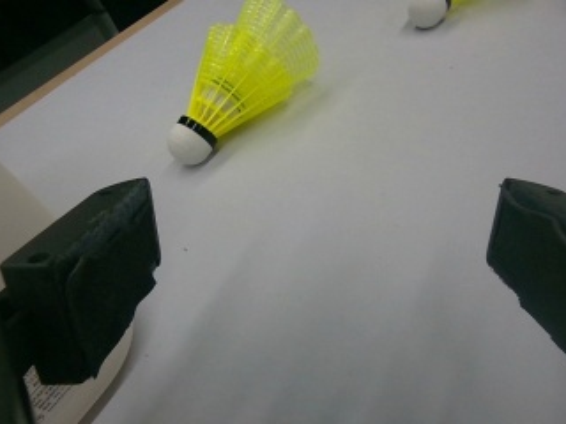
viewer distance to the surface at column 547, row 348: 124 millimeters.
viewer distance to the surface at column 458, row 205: 172 millimeters.
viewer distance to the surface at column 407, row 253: 163 millimeters.
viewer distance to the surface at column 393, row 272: 158 millimeters.
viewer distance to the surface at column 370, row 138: 219 millimeters.
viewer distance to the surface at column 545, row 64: 223 millimeters.
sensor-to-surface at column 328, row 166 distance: 213 millimeters.
